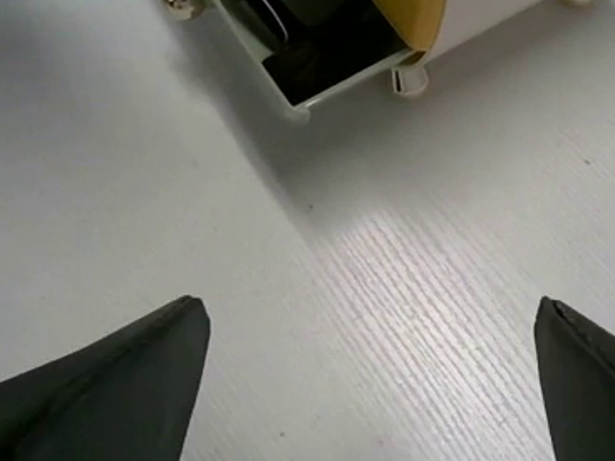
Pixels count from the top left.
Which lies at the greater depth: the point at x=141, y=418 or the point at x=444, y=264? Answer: point at x=444, y=264
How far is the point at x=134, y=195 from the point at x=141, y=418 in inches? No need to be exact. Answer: 11
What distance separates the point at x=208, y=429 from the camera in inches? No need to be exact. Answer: 13
